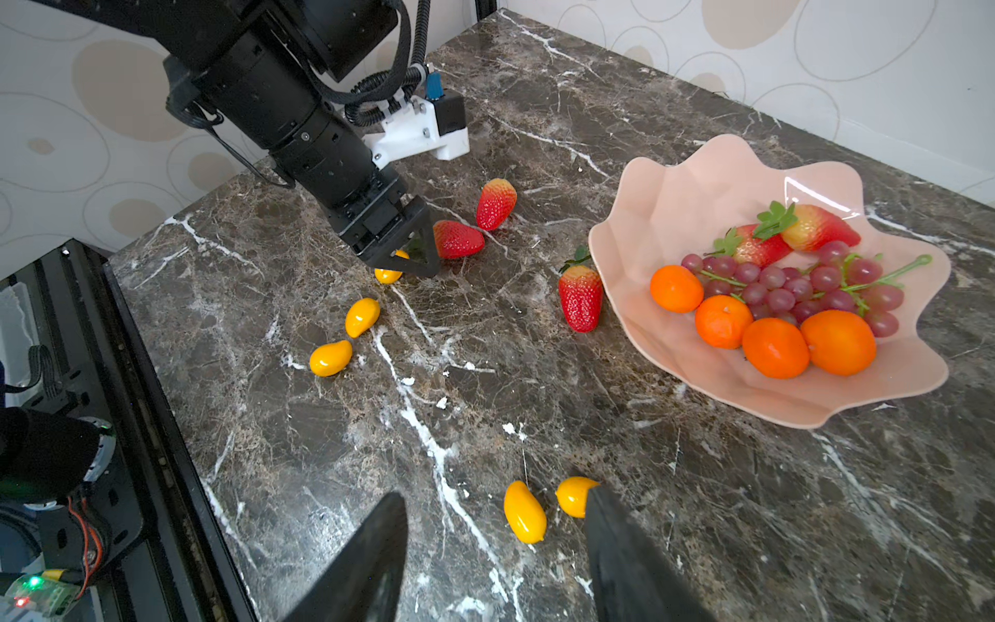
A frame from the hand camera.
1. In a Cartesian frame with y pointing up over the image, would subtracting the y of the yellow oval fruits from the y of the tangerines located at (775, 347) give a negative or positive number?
Positive.
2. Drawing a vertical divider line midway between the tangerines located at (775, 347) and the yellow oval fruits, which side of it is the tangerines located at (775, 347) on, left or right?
Right.
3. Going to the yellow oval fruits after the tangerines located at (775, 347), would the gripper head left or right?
Left.
